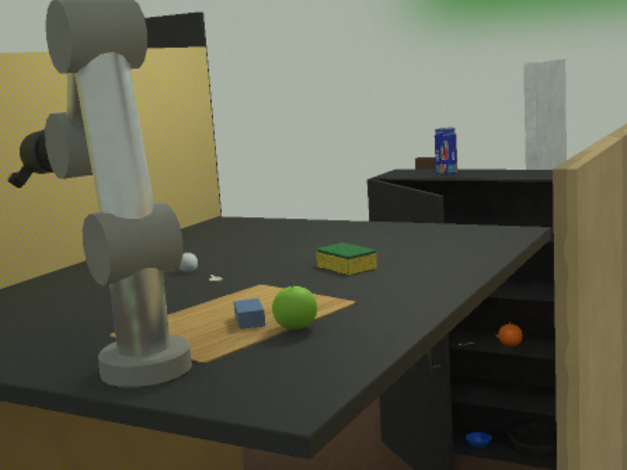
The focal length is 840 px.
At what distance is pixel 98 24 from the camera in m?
1.031

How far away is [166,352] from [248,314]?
206 millimetres

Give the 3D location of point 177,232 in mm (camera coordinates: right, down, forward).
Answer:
(-175, -4, 1082)

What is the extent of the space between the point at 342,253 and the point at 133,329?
1.904 feet

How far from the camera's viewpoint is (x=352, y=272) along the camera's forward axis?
156.1cm

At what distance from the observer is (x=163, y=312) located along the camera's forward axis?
1.102m

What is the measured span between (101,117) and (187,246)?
35.00 inches

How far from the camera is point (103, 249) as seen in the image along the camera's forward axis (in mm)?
1045

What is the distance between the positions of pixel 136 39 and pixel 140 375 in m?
0.425

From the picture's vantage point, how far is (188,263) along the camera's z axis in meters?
1.644

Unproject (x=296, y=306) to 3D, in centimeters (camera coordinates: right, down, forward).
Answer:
(-2.5, 10.4, 122.6)

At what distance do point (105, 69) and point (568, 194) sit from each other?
1.993 feet

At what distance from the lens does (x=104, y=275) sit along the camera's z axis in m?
1.057

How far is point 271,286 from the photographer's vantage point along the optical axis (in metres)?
1.509

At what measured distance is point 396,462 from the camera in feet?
8.777

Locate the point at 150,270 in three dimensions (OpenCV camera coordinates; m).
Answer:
(-0.209, 0.045, 1.077)

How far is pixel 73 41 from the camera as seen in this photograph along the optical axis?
101.5cm
